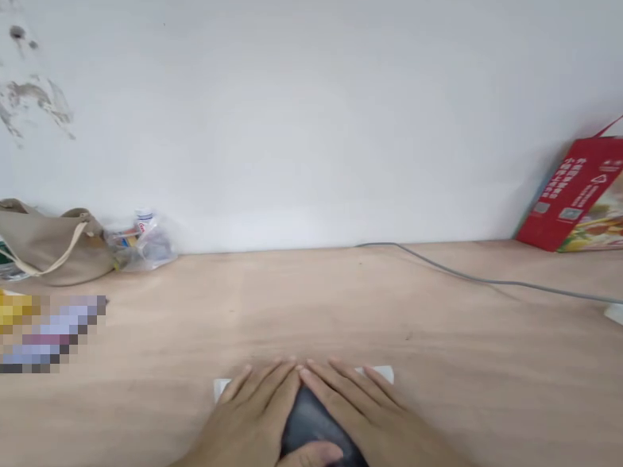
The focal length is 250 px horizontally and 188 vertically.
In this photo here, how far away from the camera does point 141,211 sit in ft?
1.57

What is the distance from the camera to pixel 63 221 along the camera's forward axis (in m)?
0.36

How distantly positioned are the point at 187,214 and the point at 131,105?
0.32 meters

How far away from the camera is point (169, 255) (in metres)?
0.53

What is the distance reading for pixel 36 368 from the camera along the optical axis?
240 millimetres

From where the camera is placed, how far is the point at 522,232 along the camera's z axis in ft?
2.31

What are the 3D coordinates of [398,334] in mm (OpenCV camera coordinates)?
(113, 184, 364)

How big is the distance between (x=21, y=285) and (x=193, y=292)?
1.342 ft

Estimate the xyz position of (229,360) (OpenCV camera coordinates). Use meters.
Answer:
(-0.102, 0.213, 0.288)

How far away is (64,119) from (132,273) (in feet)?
1.40

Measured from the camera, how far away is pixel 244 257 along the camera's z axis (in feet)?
1.88

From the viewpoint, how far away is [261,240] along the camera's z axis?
607mm

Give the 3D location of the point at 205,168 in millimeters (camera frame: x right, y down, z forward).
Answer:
(-244, -199, 547)

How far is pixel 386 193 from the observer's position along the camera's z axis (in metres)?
0.65

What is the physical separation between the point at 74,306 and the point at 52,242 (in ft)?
0.53

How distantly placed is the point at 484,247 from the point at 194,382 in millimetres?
674

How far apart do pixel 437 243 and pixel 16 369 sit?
32.33 inches

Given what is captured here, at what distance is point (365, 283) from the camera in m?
0.49
